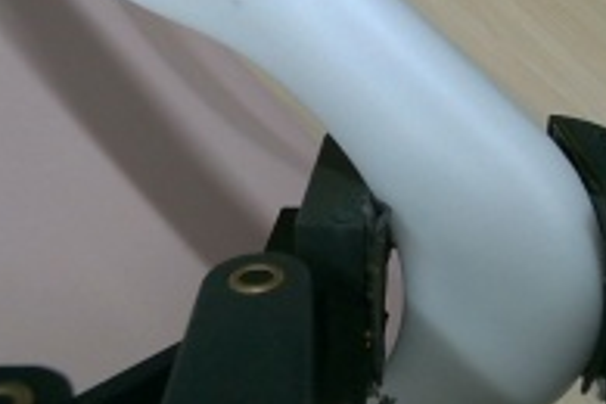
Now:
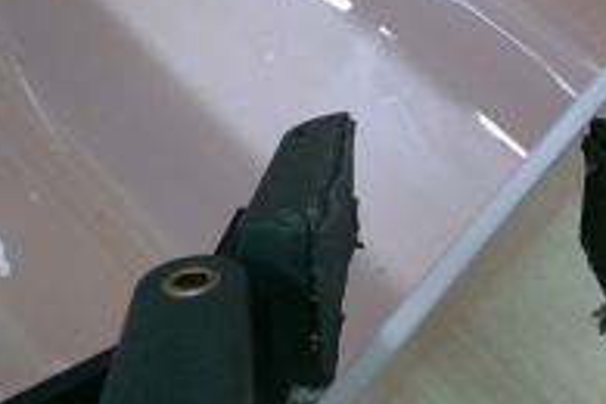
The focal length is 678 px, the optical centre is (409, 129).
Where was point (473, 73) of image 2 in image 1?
hidden
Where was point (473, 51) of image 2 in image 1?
hidden
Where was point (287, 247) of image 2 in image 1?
on the gripper
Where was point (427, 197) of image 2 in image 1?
out of view
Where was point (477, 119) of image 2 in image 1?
out of view
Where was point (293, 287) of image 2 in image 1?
on the gripper
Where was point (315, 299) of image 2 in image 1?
on the gripper
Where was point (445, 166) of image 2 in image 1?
out of view
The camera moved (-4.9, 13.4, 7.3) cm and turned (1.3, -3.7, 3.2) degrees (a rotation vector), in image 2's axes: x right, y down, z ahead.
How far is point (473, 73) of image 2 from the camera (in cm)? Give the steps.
In image 1: hidden, so can't triangulate
Estimated depth ≈ 22.4 cm
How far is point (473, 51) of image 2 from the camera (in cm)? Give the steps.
In image 1: hidden, so can't triangulate
Estimated depth ≈ 22.7 cm
